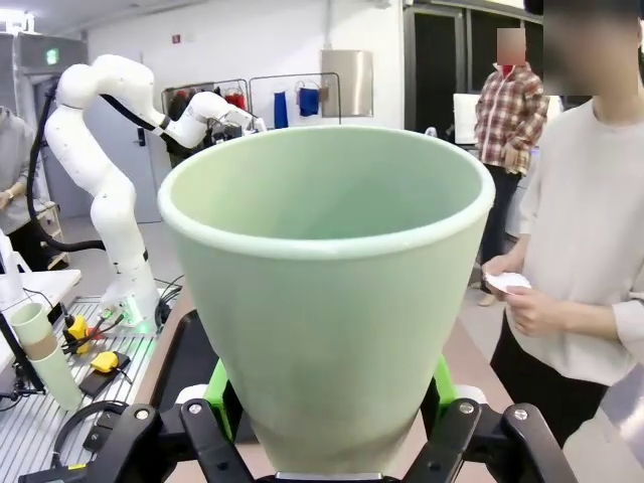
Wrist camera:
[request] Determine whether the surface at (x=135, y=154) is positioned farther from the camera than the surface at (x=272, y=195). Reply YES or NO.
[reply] YES
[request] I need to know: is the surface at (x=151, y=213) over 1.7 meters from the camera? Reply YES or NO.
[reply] YES
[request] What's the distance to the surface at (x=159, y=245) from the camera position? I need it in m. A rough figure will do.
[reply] Around 3.3 meters.
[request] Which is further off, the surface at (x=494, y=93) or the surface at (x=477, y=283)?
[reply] The surface at (x=477, y=283) sits farther back.
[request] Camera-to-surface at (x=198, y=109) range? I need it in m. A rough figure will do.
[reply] Depth: 0.9 meters.
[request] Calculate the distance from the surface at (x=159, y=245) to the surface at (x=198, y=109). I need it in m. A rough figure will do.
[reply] About 2.7 meters.
